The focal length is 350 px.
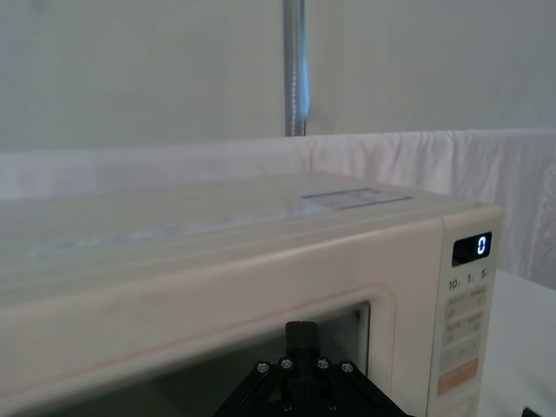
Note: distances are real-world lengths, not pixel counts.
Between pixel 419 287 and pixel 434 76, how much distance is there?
3.010 feet

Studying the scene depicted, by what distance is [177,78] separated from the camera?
0.725 meters

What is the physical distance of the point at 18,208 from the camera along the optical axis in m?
0.358

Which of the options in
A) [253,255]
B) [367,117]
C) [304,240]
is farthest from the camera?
[367,117]

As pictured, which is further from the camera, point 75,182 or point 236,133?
point 236,133

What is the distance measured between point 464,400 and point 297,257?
27.0cm

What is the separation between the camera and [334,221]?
0.269 metres

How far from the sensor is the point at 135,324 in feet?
0.554

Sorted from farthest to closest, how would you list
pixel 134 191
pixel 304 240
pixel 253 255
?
pixel 134 191
pixel 304 240
pixel 253 255

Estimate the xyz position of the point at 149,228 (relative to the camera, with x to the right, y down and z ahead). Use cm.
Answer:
(-9.9, 1.5, 26.2)

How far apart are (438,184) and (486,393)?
45.2cm

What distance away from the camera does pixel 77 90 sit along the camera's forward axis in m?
0.656

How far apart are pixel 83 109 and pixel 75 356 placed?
0.641 metres

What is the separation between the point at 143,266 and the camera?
0.616ft

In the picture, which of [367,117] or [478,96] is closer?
[367,117]

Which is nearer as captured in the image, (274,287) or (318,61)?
(274,287)

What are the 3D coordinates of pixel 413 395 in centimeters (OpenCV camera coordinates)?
(11.6, 16.2, 29.6)

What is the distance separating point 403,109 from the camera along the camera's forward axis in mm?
978

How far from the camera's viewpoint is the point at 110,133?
2.276ft

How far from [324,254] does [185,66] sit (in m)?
0.649

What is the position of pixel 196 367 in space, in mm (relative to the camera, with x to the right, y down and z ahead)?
(-48, 90, 196)

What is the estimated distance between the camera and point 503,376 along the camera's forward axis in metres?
0.450

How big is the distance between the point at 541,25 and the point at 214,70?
109.6cm
